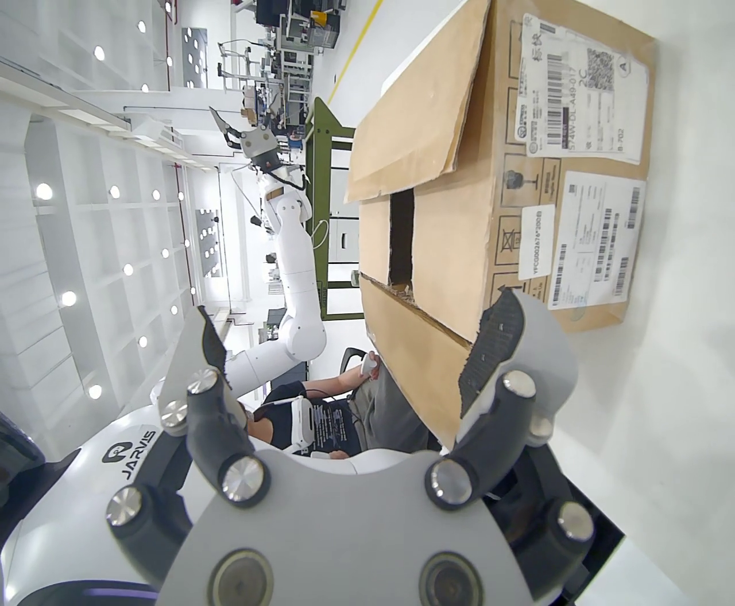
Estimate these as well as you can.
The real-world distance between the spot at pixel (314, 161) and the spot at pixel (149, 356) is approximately 6.398m.
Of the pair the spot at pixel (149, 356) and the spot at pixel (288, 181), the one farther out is the spot at pixel (149, 356).
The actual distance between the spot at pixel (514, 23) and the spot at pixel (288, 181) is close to 0.518m.
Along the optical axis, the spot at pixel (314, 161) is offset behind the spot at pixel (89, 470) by 0.523m.
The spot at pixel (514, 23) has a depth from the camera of 0.142m.
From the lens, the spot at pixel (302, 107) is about 5.125m away.
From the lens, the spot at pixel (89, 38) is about 3.749m away.
